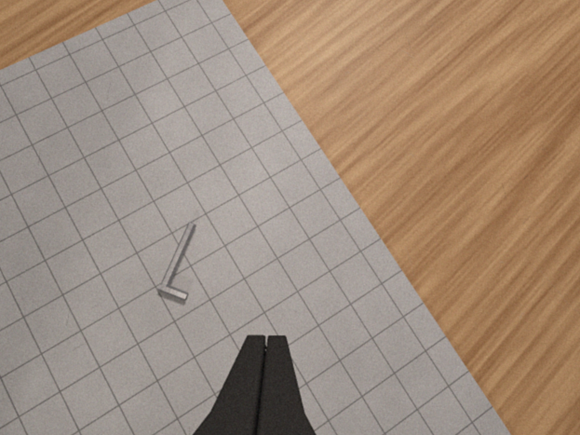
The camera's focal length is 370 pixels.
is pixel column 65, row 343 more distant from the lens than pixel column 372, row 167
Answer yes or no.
No.
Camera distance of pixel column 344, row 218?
Roughly 20.8cm.
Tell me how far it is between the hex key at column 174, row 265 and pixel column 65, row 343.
Roughly 6.4cm.
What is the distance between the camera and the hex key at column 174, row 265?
Roughly 19.1cm.
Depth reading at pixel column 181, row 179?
Roughly 20.6cm.
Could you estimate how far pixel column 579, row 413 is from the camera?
Roughly 19.6cm.
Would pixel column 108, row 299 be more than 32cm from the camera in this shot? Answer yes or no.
No.
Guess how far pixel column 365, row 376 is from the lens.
Roughly 19.0cm.
